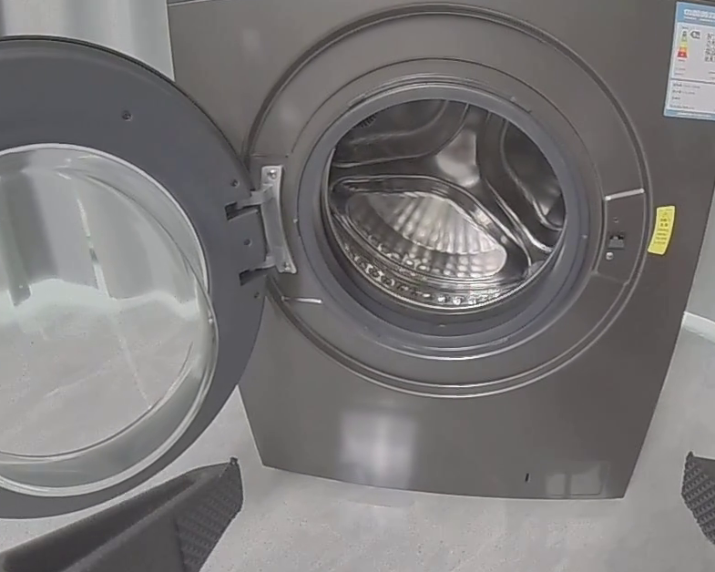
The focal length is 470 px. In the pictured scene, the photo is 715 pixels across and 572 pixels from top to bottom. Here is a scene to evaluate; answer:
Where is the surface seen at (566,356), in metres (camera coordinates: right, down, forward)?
(0.248, 0.090, 0.533)

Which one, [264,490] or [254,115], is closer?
[254,115]

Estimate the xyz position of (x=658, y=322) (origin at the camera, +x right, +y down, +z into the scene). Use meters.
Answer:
(0.343, 0.050, 0.478)

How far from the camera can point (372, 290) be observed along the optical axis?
634mm

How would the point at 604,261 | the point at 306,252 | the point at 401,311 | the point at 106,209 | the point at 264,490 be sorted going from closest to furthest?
the point at 106,209 → the point at 604,261 → the point at 306,252 → the point at 401,311 → the point at 264,490

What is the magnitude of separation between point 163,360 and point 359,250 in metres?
0.31

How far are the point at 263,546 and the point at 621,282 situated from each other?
630 millimetres

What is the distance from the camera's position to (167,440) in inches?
17.62

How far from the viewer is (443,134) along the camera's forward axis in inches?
27.87

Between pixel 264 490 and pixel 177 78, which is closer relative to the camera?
pixel 177 78

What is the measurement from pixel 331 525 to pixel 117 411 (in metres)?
0.39

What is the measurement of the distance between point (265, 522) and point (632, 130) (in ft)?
2.45

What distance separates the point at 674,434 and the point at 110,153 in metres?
0.96

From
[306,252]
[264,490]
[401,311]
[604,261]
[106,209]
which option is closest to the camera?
[106,209]

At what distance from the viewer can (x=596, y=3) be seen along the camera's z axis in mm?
338

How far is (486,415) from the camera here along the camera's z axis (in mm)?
608

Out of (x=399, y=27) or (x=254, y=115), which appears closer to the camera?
(x=399, y=27)

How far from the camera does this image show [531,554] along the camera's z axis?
61.9cm

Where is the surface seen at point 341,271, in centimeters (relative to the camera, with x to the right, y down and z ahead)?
(-2.1, -1.7, 60.4)

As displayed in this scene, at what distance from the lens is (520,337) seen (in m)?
0.54

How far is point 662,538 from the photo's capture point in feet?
1.92

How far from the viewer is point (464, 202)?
0.78 metres

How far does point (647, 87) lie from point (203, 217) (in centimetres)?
44.8
